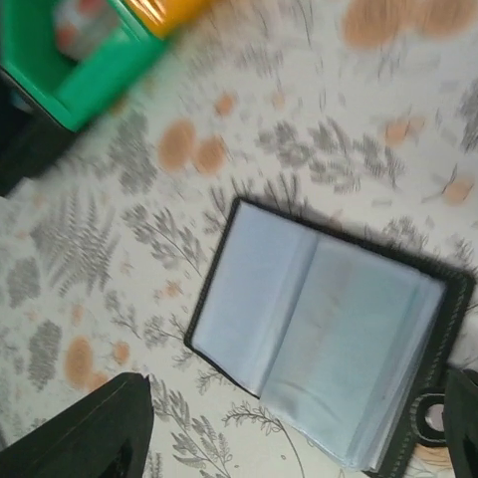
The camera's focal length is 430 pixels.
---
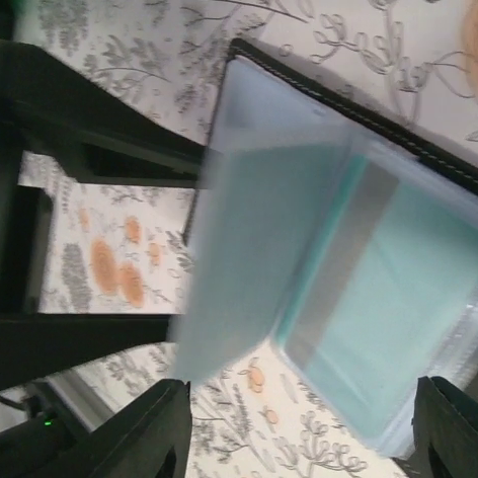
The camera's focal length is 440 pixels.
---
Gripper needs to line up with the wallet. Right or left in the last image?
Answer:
Right.
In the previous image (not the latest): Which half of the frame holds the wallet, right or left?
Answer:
Right.
